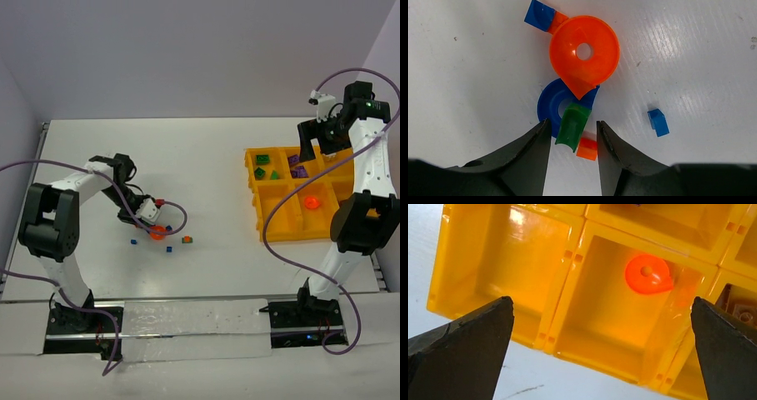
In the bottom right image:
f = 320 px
Q: lateral offset of the orange dish located at (649,276) from the end effector's fingertips. Give it in centimetres. Right: 4.3 centimetres
Q: lateral offset of the brown brick located at (745,312) from the end effector's fingertips. Give it in centimetres. Right: 14.9 centimetres
Q: lateral offset of the yellow-orange tray located at (582,234) from the end effector's fingertips. Give it in centimetres. Left: 2.0 centimetres
How far does the camera sit from the orange dish located at (649,276) (centimetres)? Approx. 34.1 centimetres
Approach-axis distance from fingertips to the brown brick located at (745,312), please. Give it in centimetres. Approx. 10.3 centimetres
How far is the yellow-orange tray located at (582,234) beyond where the jaws currently end, along the gripper axis (centimetres)? Approx. 11.1 centimetres
